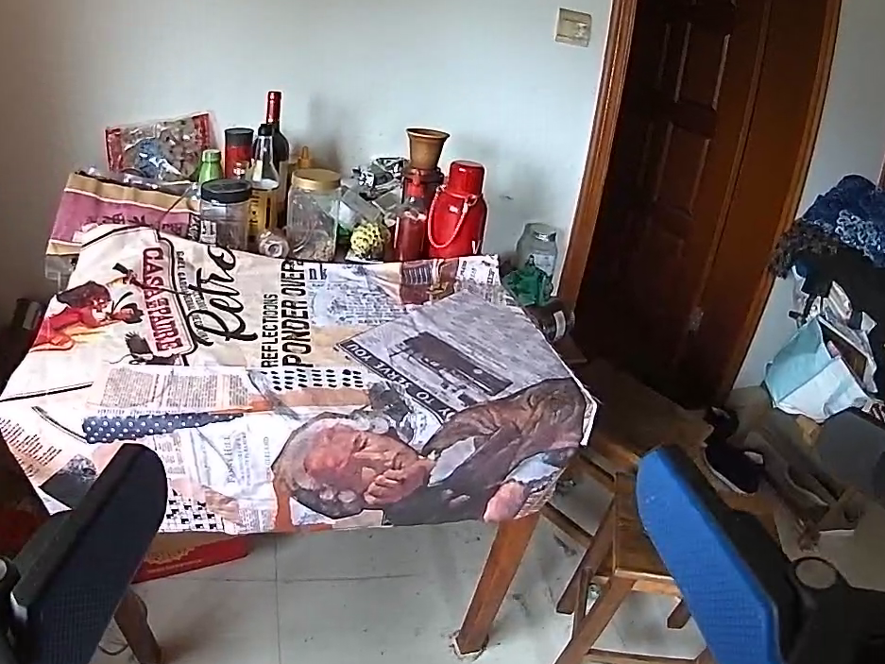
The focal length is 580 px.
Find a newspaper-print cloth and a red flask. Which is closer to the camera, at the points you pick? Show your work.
Newspaper-print cloth: at (293, 393), depth ≈ 70.4 cm
Red flask: at (455, 222), depth ≈ 104.4 cm
Compare the depths: 70.4 < 104.4
Answer: newspaper-print cloth
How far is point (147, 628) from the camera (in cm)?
90.9
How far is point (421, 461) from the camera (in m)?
0.716
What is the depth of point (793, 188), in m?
1.585
